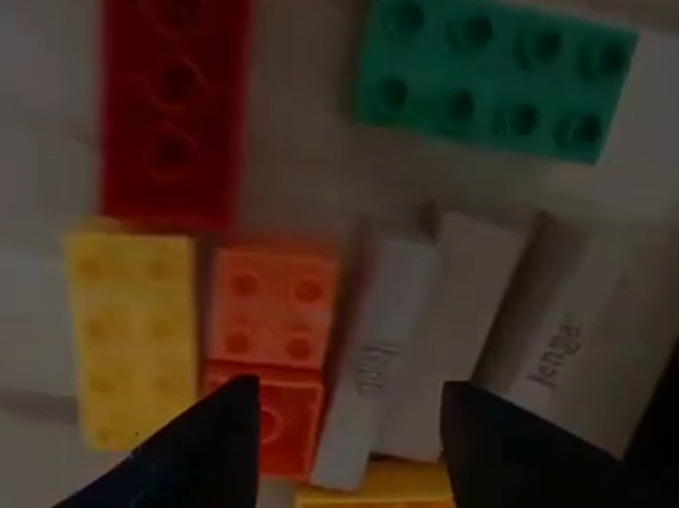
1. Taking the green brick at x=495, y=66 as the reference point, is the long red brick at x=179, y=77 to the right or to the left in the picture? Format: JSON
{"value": "left"}
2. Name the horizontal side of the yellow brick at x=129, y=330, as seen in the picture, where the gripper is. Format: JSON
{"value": "right"}
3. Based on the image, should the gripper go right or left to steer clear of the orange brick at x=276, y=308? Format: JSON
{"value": "right"}
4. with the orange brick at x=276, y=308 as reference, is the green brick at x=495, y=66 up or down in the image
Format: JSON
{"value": "up"}
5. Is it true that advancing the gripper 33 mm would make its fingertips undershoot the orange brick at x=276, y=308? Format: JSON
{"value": true}
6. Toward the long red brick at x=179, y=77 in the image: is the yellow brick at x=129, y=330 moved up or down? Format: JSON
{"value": "up"}
